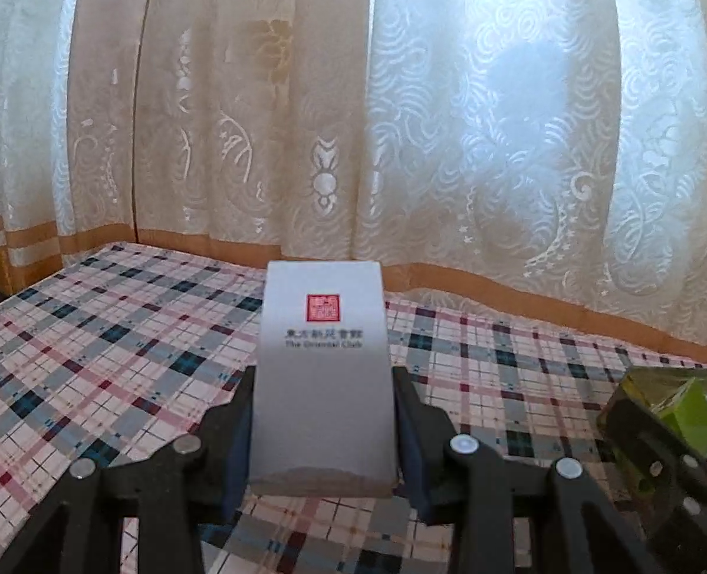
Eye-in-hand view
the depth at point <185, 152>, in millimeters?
377 mm
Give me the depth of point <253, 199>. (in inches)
15.5 in
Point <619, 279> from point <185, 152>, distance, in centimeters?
53.3 cm
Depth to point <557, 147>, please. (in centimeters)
29.7 cm
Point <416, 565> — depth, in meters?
0.136 m
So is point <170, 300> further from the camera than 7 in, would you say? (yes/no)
yes
